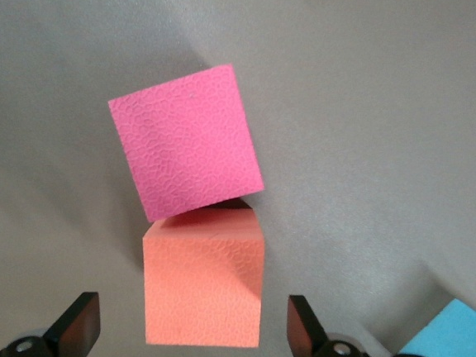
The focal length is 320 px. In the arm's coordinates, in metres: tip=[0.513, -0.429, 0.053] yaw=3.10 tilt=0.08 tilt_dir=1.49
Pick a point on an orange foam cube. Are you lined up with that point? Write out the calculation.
Orange foam cube: pixel (203, 287)
Going straight down, the gripper lands at: (194, 311)
Offset right in the image ≈ 0.005 m
Offset up in the image ≈ 0.014 m
Image right, in the arm's axes = (cos(yaw), sin(yaw)) = (cos(3.10), sin(3.10)) = (-0.999, 0.042)
Image up, in the arm's axes = (-sin(yaw), cos(yaw)) = (-0.042, -0.999)
Move = offset right · image right + offset up · image up = 0.005 · (-0.999, 0.042) + 0.014 · (-0.042, -0.999) = (-0.006, -0.014) m
Goal = tip + move = (0.513, -0.429) + (-0.006, -0.014) = (0.507, -0.443) m
Length of the move = √((-0.006)² + (-0.014)²) = 0.015 m
Lined up (within 0.02 m)? 0.015 < 0.02, so yes
